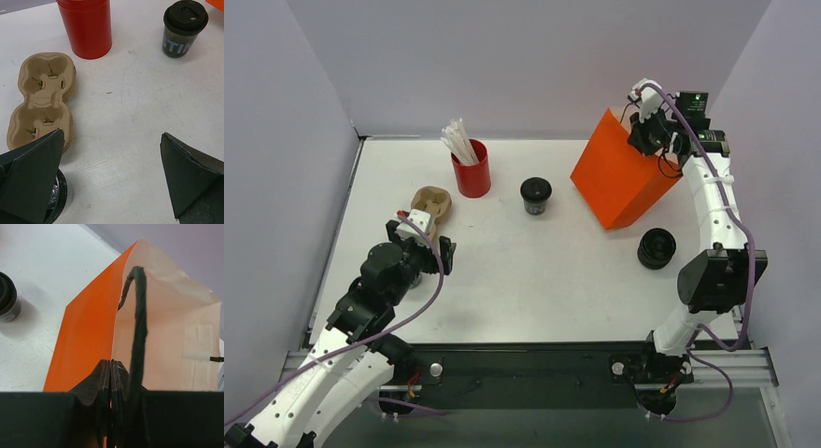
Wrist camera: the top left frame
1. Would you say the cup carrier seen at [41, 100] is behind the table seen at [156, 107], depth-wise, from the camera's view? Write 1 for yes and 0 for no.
0
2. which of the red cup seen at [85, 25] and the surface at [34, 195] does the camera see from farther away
red cup seen at [85, 25]
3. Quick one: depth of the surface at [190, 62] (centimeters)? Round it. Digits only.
44
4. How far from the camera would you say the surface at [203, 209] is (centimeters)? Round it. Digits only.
7
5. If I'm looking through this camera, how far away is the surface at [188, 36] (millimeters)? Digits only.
367
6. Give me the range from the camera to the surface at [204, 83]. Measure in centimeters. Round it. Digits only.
41
